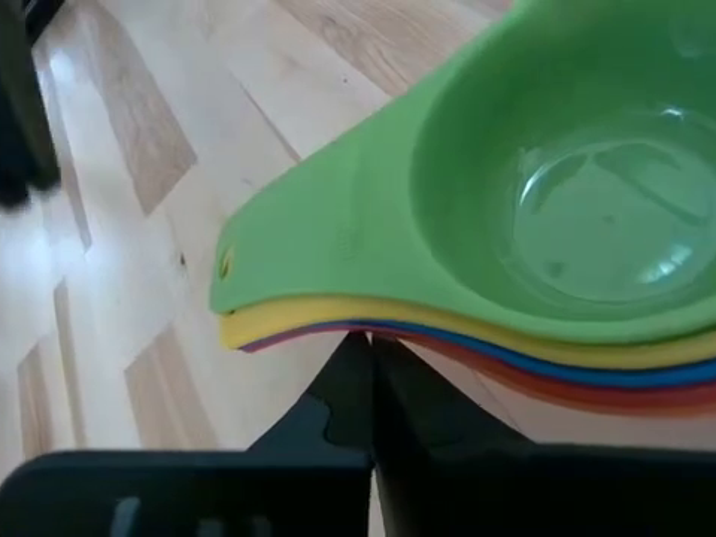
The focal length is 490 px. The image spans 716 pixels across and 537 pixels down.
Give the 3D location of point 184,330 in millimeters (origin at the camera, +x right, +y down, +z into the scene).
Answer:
(-79, 28, 214)

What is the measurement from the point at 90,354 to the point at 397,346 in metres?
0.214

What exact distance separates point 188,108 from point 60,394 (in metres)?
0.178

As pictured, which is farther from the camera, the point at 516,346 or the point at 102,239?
the point at 102,239

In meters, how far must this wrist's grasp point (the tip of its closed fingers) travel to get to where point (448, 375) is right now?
0.048

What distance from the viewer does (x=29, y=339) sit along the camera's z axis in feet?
0.945

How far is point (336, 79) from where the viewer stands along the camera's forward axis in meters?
0.218

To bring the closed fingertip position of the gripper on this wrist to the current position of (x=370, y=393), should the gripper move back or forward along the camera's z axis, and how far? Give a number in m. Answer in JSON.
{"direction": "back", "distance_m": 0.030}

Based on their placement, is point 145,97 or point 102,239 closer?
point 102,239

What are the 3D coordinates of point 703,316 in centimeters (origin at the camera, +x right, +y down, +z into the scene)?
(4.7, 0.7, 7.0)

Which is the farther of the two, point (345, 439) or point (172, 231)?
point (172, 231)

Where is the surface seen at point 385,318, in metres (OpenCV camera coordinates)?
(0.005, 0.009, 0.092)

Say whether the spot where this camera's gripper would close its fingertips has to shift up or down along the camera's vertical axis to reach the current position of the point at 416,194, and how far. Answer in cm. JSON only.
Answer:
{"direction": "up", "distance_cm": 3.3}

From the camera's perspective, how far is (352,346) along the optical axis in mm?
96

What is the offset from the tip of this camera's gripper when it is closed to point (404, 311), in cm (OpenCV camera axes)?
(0.7, -1.2, -2.1)

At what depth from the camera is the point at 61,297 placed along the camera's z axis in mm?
283

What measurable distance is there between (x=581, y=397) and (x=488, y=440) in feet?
0.099

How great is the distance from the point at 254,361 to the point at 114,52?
1.067 ft

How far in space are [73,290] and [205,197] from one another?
11.4 centimetres

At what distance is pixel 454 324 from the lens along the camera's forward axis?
0.084 m

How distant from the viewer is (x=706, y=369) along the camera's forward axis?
7.3 centimetres

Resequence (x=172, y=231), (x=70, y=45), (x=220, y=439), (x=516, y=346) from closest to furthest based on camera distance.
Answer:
(x=516, y=346) < (x=220, y=439) < (x=172, y=231) < (x=70, y=45)

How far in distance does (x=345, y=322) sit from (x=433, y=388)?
26 mm

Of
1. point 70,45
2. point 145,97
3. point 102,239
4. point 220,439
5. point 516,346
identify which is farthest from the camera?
point 70,45

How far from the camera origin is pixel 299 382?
173 mm

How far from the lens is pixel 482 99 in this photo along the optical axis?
0.101 m

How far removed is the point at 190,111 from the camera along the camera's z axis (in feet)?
0.910
